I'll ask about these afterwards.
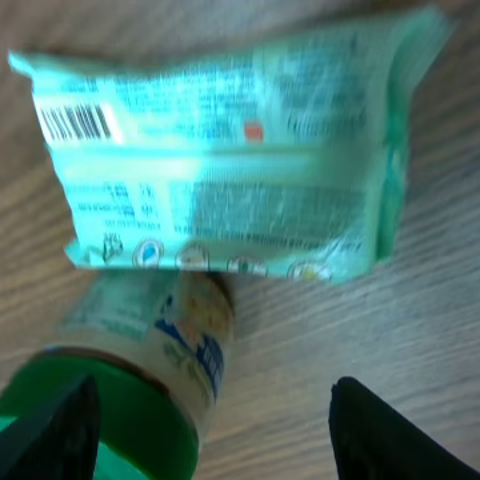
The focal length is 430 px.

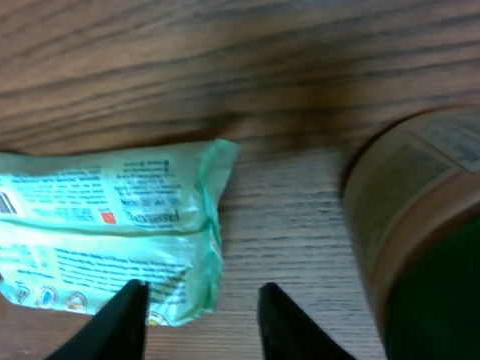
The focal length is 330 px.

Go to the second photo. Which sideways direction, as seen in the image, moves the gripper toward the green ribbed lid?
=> right
